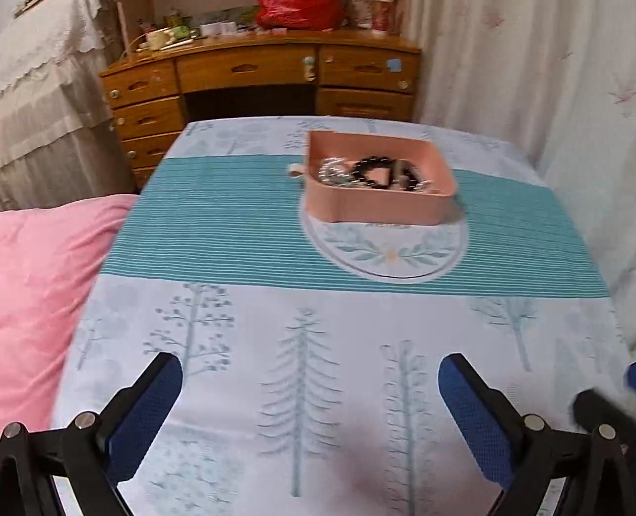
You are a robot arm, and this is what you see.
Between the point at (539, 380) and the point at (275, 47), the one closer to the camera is the point at (539, 380).
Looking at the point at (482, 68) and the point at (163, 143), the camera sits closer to the point at (482, 68).
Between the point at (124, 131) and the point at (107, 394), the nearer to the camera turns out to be the point at (107, 394).
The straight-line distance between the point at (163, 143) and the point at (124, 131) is 19.2 centimetres.
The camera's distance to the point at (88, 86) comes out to 82.7 centimetres.
